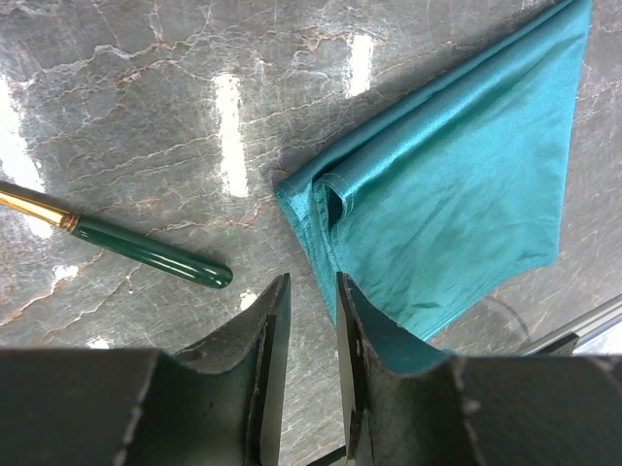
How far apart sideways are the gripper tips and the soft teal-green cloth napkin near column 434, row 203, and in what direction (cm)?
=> 8.9 right
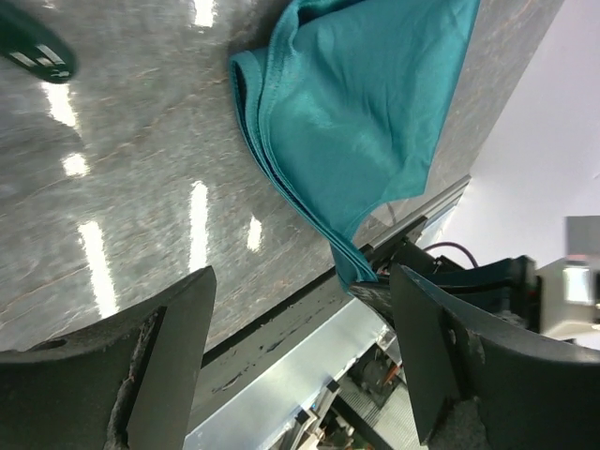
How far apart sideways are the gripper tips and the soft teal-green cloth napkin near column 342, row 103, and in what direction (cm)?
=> 2.8 right
